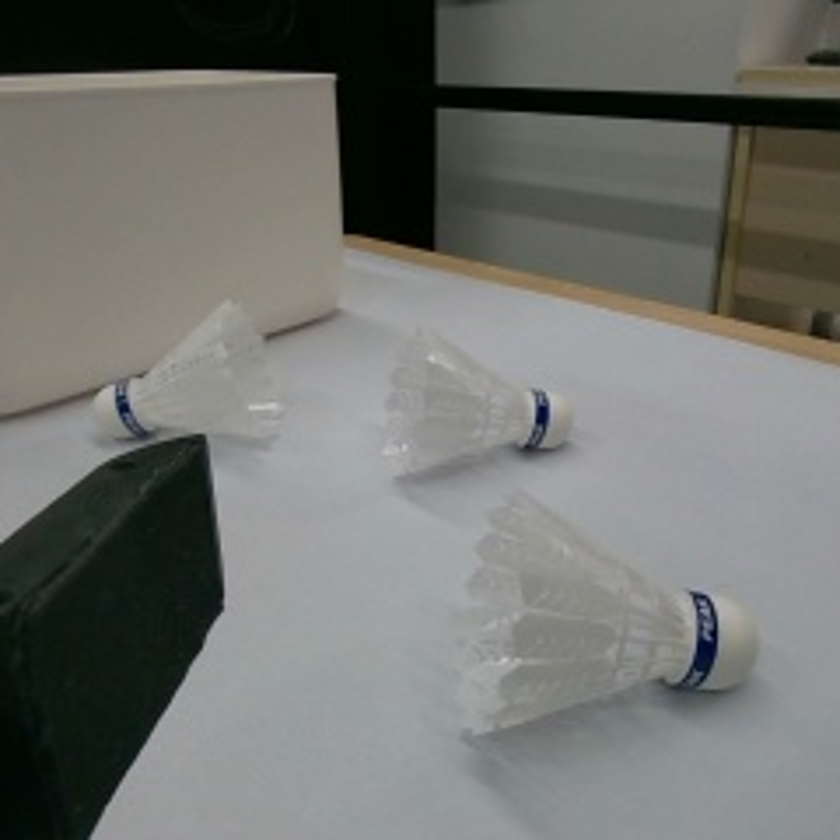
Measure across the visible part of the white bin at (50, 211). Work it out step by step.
Real size: about 14.7 cm
Edges: (48, 78), (56, 397)
Apparent size = sqrt((56 - 48)^2 + (397 - 78)^2) = 319 px
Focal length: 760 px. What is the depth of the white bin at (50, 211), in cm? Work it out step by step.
Distance = focal length * real size / apparent size = 760 * 14.7 / 319 = 35.0 cm
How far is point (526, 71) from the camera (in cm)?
161.1
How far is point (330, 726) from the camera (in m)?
0.201
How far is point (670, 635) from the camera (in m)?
0.197
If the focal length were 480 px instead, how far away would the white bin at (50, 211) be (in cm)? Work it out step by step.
Distance = focal length * real size / apparent size = 480 * 14.7 / 319 = 22.1 cm
